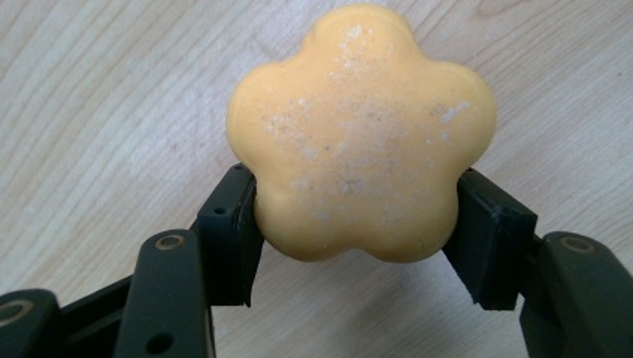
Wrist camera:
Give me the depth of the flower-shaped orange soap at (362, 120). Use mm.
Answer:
60 mm from the camera.
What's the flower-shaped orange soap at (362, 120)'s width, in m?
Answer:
Something like 0.051 m.
